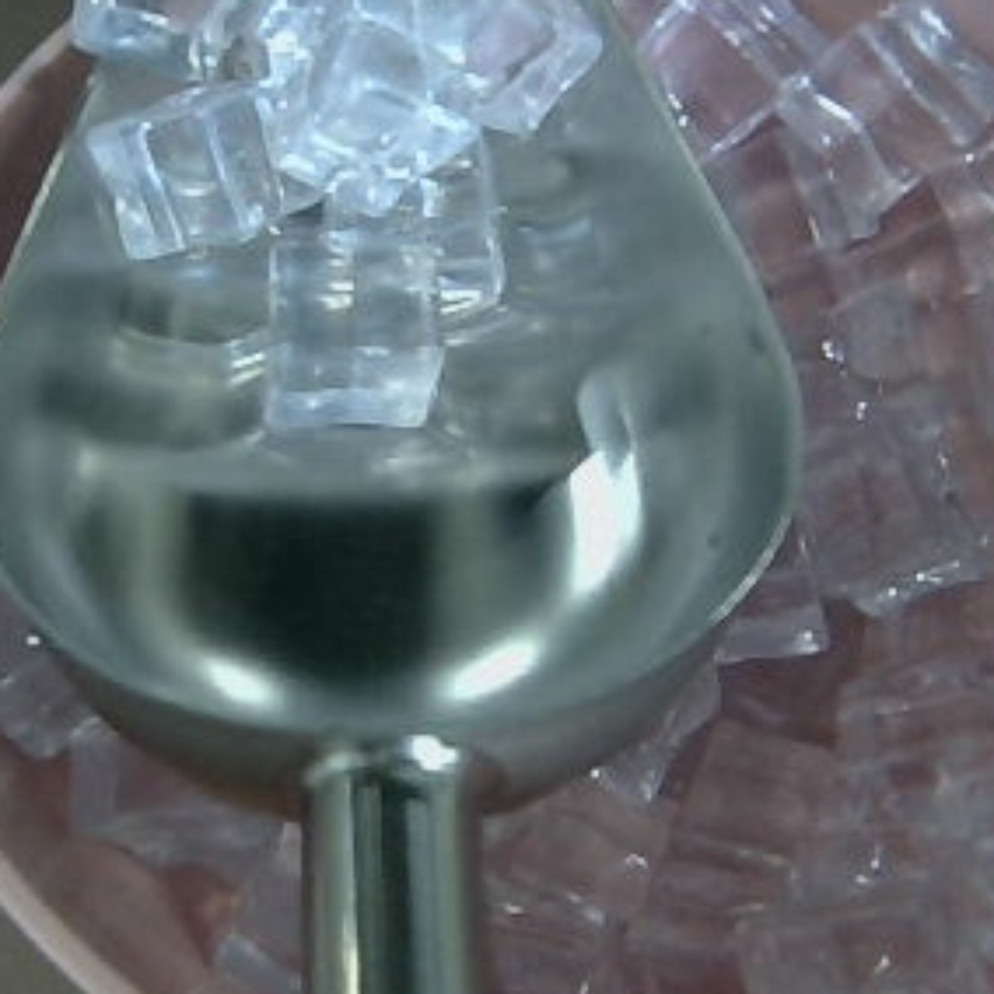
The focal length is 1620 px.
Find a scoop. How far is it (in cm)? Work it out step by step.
Position in the image: (393, 631)
Opposite edges: (175, 766), (793, 478)
Apparent size = √((793 - 175)² + (766 - 478)²) = 682 px
Actual size ≈ 6.8 cm
Distance from the camera = focal length × actual size / apparent size = 1620 × 6.8 / 682 = 16.2 cm
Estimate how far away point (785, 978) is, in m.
0.20
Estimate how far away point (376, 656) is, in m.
0.15
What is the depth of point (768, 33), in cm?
26.3
